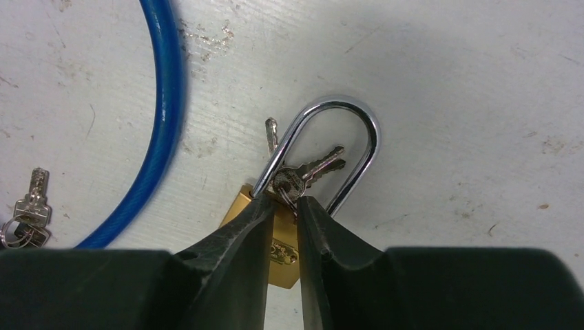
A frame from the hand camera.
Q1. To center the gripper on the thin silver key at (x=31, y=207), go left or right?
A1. left

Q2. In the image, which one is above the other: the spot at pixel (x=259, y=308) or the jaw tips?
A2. the jaw tips

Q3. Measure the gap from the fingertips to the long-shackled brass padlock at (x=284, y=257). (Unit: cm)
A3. 4.1

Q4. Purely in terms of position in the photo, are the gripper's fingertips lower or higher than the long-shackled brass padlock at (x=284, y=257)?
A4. higher

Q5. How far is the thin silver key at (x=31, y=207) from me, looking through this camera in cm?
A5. 18.2

